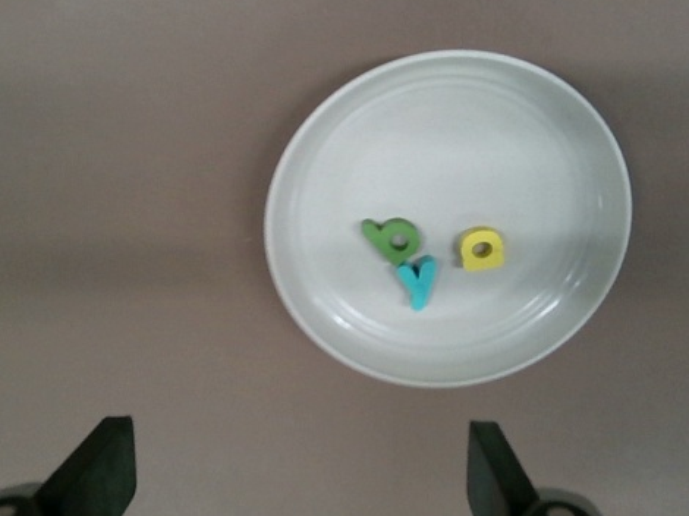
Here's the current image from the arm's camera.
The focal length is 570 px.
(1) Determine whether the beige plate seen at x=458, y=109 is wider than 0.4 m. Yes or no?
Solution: No.
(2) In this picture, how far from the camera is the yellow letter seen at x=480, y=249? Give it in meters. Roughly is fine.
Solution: 0.34 m.
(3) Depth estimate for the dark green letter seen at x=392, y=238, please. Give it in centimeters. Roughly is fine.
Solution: 33 cm.
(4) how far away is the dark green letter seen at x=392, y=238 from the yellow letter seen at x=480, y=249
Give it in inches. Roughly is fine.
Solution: 2 in.
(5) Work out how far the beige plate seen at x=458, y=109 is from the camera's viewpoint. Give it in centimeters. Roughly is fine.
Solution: 30 cm.
